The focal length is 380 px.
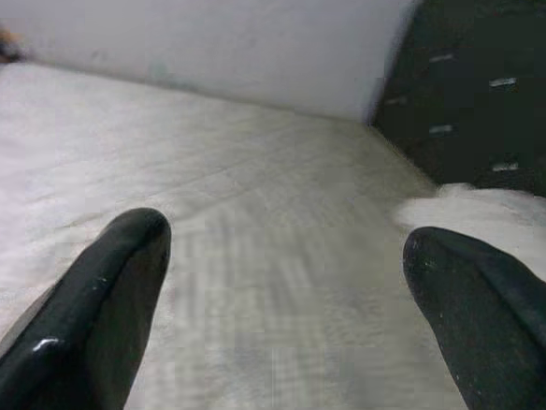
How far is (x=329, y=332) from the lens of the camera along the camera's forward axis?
60.3 cm

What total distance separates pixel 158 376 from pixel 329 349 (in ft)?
0.827

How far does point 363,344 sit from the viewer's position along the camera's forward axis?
59.9 centimetres

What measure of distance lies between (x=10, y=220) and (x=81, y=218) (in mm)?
111

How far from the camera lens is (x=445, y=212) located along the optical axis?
2.575 ft

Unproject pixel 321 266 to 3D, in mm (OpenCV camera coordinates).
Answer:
(94, 121, 745)

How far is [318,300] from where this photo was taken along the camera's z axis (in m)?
0.659

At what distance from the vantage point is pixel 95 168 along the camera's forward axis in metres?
0.856

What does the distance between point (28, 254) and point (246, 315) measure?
36.0 cm

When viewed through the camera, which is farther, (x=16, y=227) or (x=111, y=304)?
(x=16, y=227)

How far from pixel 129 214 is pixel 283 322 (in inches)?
21.19

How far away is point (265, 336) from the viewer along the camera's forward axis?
1.853 feet

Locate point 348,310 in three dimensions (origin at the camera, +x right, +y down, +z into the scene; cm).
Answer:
(13.1, 18.4, 65.9)

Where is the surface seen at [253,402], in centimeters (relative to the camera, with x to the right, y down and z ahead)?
(-2.4, 24.9, 47.1)

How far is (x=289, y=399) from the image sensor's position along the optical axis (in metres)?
0.488

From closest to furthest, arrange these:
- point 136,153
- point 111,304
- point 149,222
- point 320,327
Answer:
1. point 111,304
2. point 149,222
3. point 320,327
4. point 136,153

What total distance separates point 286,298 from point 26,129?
769mm

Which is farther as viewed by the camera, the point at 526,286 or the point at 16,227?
the point at 16,227

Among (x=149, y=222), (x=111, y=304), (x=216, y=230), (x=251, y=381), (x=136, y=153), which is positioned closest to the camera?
(x=111, y=304)

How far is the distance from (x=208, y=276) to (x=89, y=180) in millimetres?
372

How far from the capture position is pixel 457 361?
79 mm

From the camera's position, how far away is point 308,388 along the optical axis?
0.506 meters

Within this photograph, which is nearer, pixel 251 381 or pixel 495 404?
pixel 495 404
